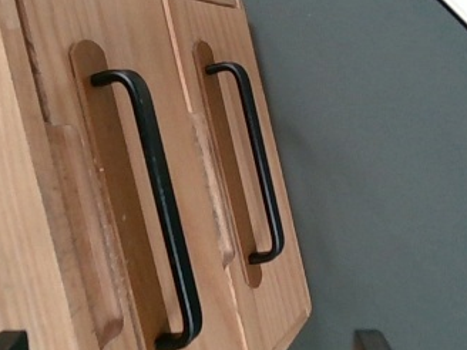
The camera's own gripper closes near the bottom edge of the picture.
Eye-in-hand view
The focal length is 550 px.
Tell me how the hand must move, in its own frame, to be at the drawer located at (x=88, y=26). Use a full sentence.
Move 7.1 cm to the left, 10.5 cm up and 19.1 cm forward.
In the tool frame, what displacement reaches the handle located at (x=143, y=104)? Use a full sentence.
It's 3.4 cm to the left, 5.9 cm up and 16.2 cm forward in the gripper's frame.
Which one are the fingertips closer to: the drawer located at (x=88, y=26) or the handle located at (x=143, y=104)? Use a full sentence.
Of the drawer located at (x=88, y=26) and the handle located at (x=143, y=104), the fingers are closer to the handle.
